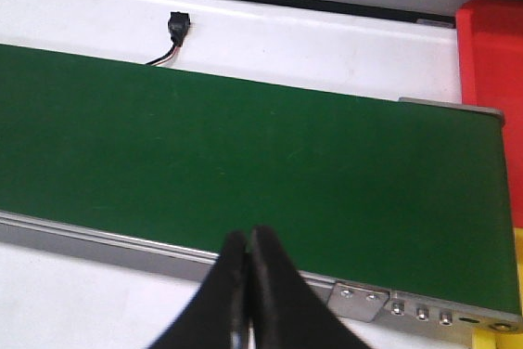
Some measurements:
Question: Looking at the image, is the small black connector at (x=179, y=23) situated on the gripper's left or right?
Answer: Left

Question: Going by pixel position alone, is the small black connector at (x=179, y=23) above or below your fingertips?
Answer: Above

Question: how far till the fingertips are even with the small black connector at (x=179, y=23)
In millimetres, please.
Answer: ~409 mm

